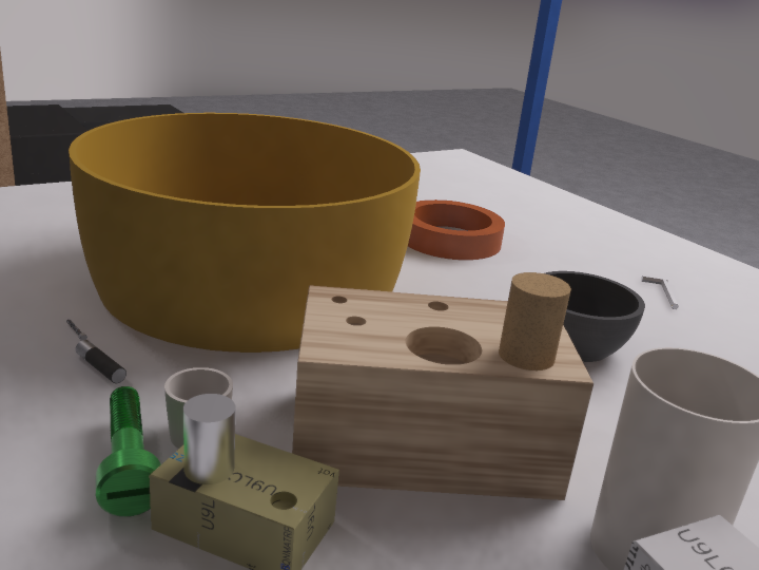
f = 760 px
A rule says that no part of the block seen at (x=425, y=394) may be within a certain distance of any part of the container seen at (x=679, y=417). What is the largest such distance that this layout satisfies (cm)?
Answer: 1.8 centimetres
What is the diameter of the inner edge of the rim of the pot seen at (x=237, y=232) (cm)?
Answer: 24.5 centimetres
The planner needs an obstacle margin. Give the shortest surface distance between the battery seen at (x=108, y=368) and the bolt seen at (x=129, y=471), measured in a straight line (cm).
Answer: 3.8 centimetres
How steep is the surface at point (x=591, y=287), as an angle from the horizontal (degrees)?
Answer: 84 deg
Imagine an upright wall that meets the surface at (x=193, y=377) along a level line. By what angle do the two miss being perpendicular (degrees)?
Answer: 87 deg
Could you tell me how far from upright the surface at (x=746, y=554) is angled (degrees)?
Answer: 90 deg
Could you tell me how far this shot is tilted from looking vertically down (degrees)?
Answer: 66 deg
